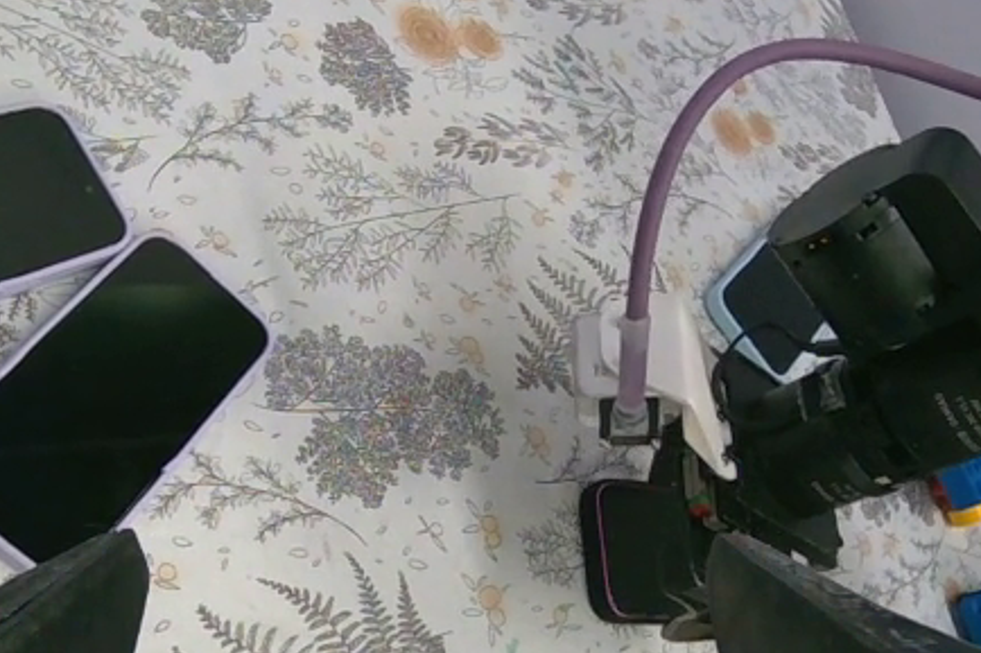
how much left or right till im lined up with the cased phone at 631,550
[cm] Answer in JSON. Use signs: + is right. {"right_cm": 10.6}
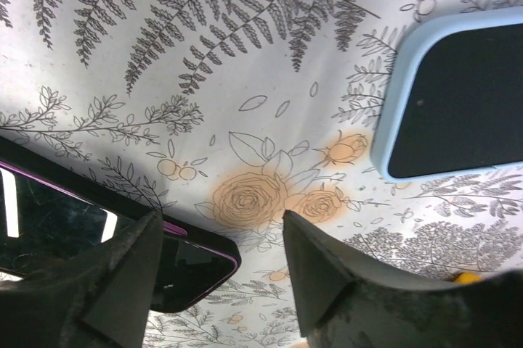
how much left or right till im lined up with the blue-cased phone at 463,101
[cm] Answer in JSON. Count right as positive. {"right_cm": 10.1}
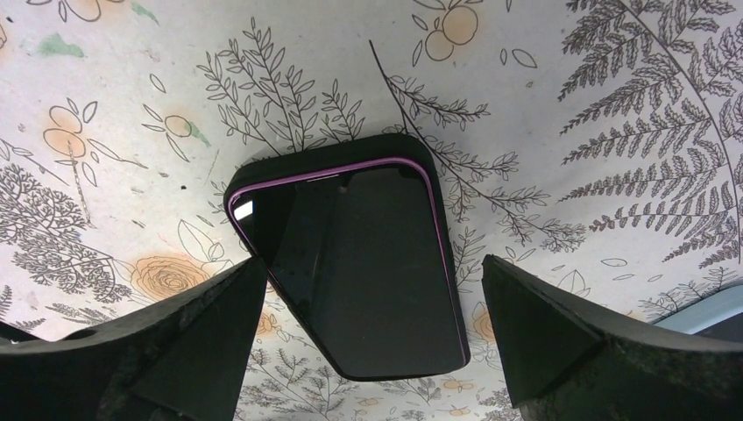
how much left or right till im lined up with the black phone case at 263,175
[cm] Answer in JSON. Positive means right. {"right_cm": -3.7}
